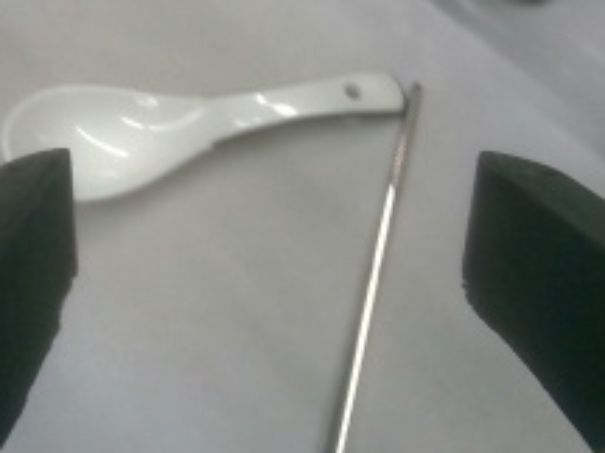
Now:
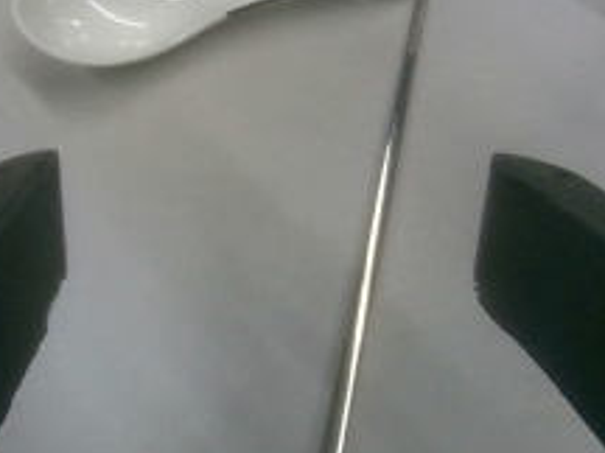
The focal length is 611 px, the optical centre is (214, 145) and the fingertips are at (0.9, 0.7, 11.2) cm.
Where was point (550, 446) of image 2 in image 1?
out of view
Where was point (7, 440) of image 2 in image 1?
out of view
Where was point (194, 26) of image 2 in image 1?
[179, 157]
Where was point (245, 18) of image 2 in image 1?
[230, 149]
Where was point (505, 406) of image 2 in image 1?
out of view
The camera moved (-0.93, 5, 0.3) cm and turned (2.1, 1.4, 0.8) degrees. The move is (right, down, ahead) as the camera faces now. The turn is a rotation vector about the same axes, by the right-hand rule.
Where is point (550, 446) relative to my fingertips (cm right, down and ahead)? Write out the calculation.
Same point in image 1: out of view, so can't triangulate
Depth by eye: about 14.9 cm
Right of the camera = (x - centre x) * depth / focal length = (550 - 214) * 14.9 / 611 = 8.2 cm
Down from the camera = (y - centre y) * depth / focal length = (446 - 145) * 14.9 / 611 = 7.3 cm
From the fingertips = (right, down, depth) - fingertips = (8.2, 7.3, 14.9) - (0.9, 0.7, 11.2) = (7.3, 6.6, 3.7) cm
Would closing now pinch that exact spot? no
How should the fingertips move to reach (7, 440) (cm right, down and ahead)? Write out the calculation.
Same point in image 1: out of view, so can't triangulate
Depth by eye: about 15.6 cm
Right of the camera = (x - centre x) * depth / focal length = (7 - 214) * 15.6 / 611 = -5.3 cm
Down from the camera = (y - centre y) * depth / focal length = (440 - 145) * 15.6 / 611 = 7.5 cm
From the fingertips = (right, down, depth) - fingertips = (-5.3, 7.5, 15.6) - (0.9, 0.7, 11.2) = (-6.2, 6.8, 4.4) cm
Would closing now pinch that exact spot? no
